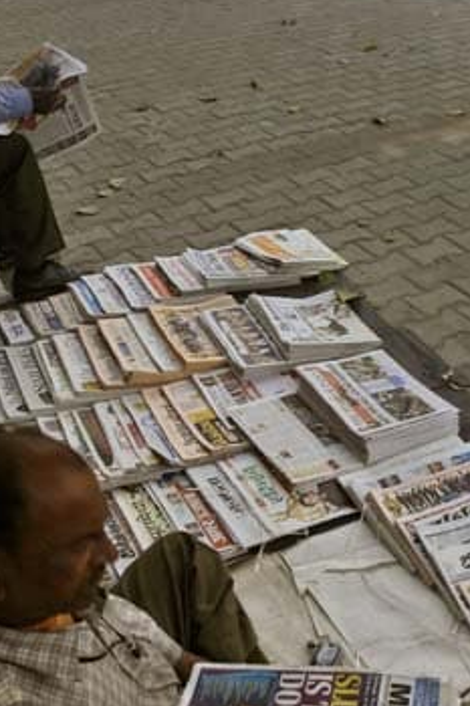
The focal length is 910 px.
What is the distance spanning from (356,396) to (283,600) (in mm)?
813

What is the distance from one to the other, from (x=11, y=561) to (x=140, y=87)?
229 inches

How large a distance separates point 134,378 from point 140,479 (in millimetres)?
468

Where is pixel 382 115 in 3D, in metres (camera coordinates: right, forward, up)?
(0.94, 5.82, 1.50)

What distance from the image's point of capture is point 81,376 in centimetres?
326

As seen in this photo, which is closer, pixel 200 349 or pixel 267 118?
pixel 200 349

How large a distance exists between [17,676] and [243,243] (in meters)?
2.82

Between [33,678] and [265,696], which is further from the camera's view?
[265,696]

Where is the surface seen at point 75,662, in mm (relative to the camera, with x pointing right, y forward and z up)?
(-243, 1408, -477)

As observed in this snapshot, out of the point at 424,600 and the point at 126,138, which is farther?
the point at 126,138

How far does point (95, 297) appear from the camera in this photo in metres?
3.71

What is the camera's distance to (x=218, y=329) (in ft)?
11.2

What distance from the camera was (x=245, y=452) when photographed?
9.64ft

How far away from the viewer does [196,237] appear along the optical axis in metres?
4.45

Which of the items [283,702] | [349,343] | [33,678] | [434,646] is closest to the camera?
[33,678]

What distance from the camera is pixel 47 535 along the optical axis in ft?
4.23

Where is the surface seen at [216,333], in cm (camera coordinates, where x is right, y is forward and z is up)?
(-6, 340, 7)

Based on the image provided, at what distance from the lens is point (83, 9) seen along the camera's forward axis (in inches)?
352

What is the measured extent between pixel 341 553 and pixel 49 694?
1.32m

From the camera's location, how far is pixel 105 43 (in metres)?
7.82

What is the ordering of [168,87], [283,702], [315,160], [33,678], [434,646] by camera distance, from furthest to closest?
[168,87]
[315,160]
[434,646]
[283,702]
[33,678]

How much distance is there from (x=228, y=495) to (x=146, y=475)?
0.27 meters

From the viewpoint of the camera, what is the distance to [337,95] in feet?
20.5
